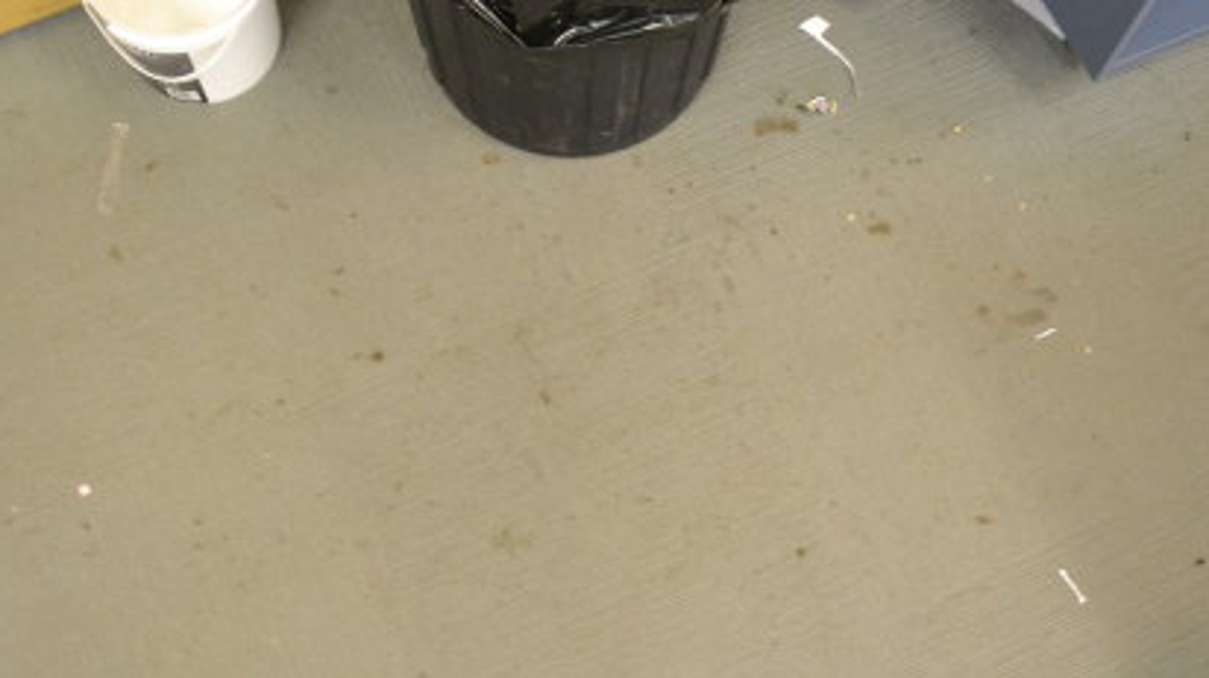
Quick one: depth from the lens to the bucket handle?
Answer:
2.32 metres
